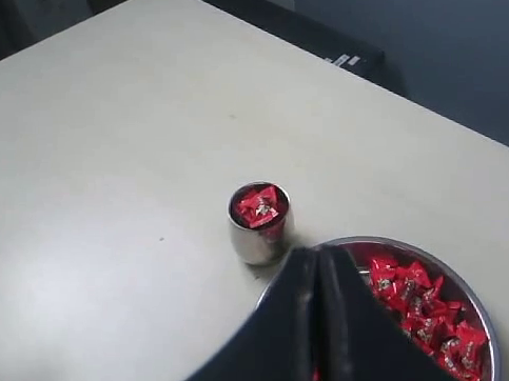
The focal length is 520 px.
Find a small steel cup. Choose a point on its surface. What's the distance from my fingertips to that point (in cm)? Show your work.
Where the fingertips would meet: pixel (318, 283), depth ≈ 12.0 cm
Small steel cup: pixel (262, 245), depth ≈ 54.0 cm
Forward = object depth - fingertip depth = 54.0 - 12.0 = 42.0 cm
Right of the fingertips ≈ -6.0 cm
Down from the fingertips ≈ 7.3 cm
Total distance = √(forward² + right² + down²) = √(42.0² + (-6.0)² + 7.3²) = 43.0 cm
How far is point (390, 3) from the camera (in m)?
1.139
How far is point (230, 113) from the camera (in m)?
0.778
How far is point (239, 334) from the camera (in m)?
0.080
